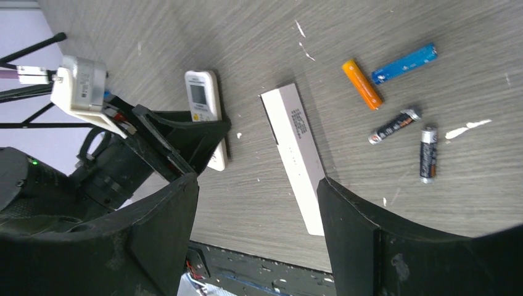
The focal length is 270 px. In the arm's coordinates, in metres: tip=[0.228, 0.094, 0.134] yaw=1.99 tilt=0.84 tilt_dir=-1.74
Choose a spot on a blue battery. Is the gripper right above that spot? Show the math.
Blue battery: at (424, 55)
Spot straight below the gripper: (355, 122)
Offset right in the picture ≈ 0.042 m
Offset up in the picture ≈ 0.060 m
Picture right, in the arm's axes = (cos(yaw), sin(yaw)) = (cos(1.99), sin(1.99)) = (-0.407, 0.913)
Picture up, in the arm's axes = (-sin(yaw), cos(yaw)) = (-0.913, -0.407)
Move = offset right × picture right + offset up × picture up = 0.042 × (-0.407, 0.913) + 0.060 × (-0.913, -0.407) = (-0.072, 0.014) m
New position = tip + move = (0.228, 0.094) + (-0.072, 0.014) = (0.156, 0.108) m
Distance to move = √((-0.072)² + 0.014²) = 0.073 m
Lined up (within 0.02 m)? 0.073 ≥ 0.02, so no
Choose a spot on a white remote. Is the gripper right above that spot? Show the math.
White remote: at (200, 79)
Spot straight below the gripper: (355, 122)
Offset right in the picture ≈ -0.183 m
Offset up in the picture ≈ 0.015 m
Picture right, in the arm's axes = (cos(yaw), sin(yaw)) = (cos(1.99), sin(1.99)) = (-0.407, 0.913)
Picture up, in the arm's axes = (-sin(yaw), cos(yaw)) = (-0.913, -0.407)
Move = offset right × picture right + offset up × picture up = -0.183 × (-0.407, 0.913) + 0.015 × (-0.913, -0.407) = (0.061, -0.173) m
New position = tip + move = (0.228, 0.094) + (0.061, -0.173) = (0.289, -0.079) m
Distance to move = √(0.061² + (-0.173)²) = 0.183 m
Lined up (within 0.02 m)? 0.183 ≥ 0.02, so no
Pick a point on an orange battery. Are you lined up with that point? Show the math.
Orange battery: at (353, 72)
Spot straight below the gripper: (355, 122)
Offset right in the picture ≈ -0.004 m
Offset up in the picture ≈ 0.043 m
Picture right, in the arm's axes = (cos(yaw), sin(yaw)) = (cos(1.99), sin(1.99)) = (-0.407, 0.913)
Picture up, in the arm's axes = (-sin(yaw), cos(yaw)) = (-0.913, -0.407)
Move = offset right × picture right + offset up × picture up = -0.004 × (-0.407, 0.913) + 0.043 × (-0.913, -0.407) = (-0.038, -0.021) m
New position = tip + move = (0.228, 0.094) + (-0.038, -0.021) = (0.190, 0.073) m
Distance to move = √((-0.038)² + (-0.021)²) = 0.043 m
Lined up (within 0.02 m)? 0.043 ≥ 0.02, so no
